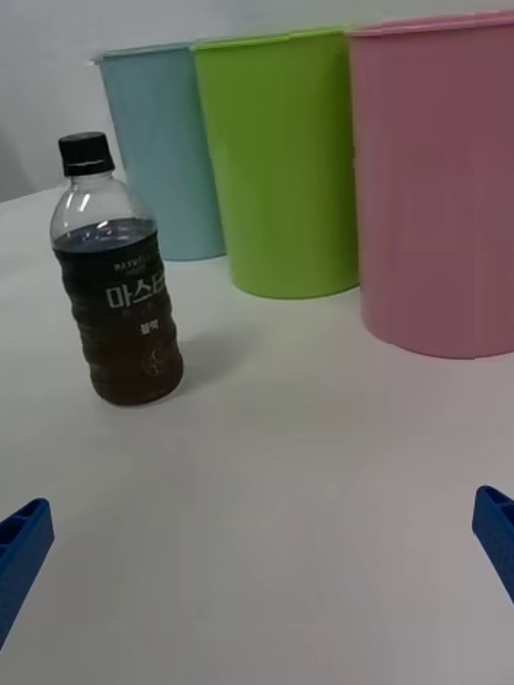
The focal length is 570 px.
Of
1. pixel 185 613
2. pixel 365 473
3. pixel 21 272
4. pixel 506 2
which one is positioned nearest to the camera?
pixel 185 613

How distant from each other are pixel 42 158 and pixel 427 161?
1.03 meters

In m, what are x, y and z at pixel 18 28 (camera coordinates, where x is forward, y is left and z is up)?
(1.043, 0.438, 0.577)

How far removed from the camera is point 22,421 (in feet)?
1.34

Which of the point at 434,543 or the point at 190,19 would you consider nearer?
the point at 434,543

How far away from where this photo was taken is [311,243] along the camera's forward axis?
0.51m

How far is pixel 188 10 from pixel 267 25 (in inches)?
5.50

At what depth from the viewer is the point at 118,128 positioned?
23.72 inches

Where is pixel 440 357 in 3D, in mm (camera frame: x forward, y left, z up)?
(425, -137, -11)

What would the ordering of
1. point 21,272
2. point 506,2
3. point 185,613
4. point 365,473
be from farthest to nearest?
point 21,272 > point 506,2 > point 365,473 > point 185,613

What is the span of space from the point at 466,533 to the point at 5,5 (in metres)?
1.19

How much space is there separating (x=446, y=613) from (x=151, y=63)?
0.52 metres

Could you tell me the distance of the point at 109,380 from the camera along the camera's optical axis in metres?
0.40

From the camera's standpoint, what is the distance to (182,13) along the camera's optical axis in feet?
2.35

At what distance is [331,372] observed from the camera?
42.3 cm

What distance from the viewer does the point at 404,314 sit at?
1.397 ft

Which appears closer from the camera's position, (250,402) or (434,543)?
(434,543)

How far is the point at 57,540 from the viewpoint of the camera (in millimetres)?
305

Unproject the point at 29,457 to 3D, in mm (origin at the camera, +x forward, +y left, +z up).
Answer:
(373, 149, -76)

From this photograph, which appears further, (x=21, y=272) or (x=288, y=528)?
(x=21, y=272)

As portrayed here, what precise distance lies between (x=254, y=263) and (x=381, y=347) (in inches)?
6.02

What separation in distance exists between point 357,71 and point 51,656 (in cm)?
37.4

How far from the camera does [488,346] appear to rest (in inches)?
16.27
